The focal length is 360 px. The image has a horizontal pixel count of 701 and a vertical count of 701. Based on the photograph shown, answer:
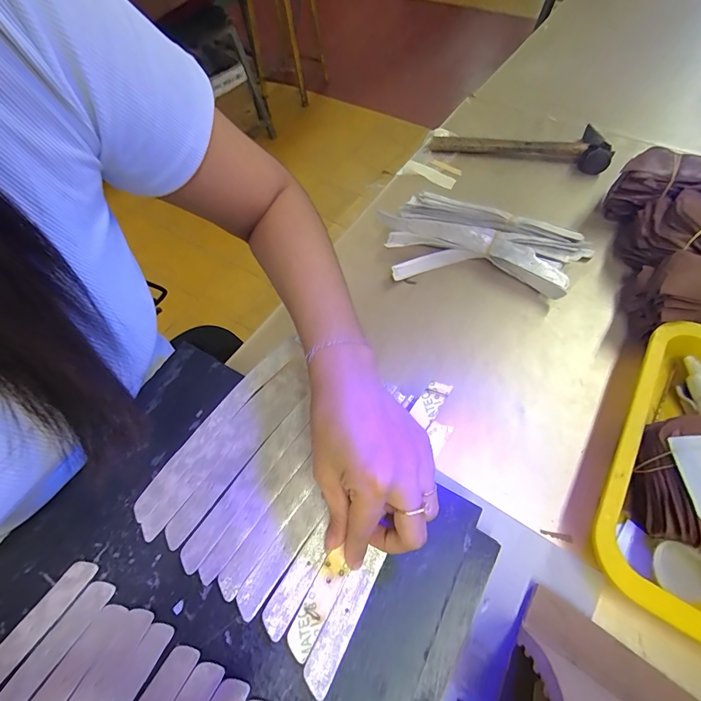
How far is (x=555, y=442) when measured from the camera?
1.103 feet

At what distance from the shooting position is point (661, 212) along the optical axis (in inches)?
15.95

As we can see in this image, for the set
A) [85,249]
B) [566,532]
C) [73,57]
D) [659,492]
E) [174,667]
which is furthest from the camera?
[566,532]

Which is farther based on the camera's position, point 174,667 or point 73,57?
point 174,667

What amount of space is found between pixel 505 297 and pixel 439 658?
0.343 meters

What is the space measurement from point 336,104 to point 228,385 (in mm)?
2057

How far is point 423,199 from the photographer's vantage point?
46.0 centimetres

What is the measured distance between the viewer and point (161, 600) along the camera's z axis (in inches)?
9.92

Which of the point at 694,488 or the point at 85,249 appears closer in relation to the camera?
the point at 85,249

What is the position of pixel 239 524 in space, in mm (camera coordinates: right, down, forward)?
(-83, 129, 271)

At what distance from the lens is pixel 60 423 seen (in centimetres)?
20.5

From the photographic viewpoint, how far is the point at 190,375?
338 millimetres

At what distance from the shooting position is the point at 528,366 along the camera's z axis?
37.2 centimetres

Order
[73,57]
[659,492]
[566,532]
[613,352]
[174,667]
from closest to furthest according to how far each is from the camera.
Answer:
[73,57] < [174,667] < [659,492] < [566,532] < [613,352]

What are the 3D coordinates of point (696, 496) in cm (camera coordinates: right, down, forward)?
(23.7, 10.0, 24.6)

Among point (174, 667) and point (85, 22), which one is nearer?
point (85, 22)

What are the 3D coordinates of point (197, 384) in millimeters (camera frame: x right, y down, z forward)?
(-139, 31, 332)

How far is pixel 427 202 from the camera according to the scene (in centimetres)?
45.7

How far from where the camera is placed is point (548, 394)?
35.9cm

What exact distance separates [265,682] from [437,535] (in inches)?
5.59

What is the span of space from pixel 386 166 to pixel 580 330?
1745mm

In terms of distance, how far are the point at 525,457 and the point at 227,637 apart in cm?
27.3

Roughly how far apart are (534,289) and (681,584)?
0.286 m
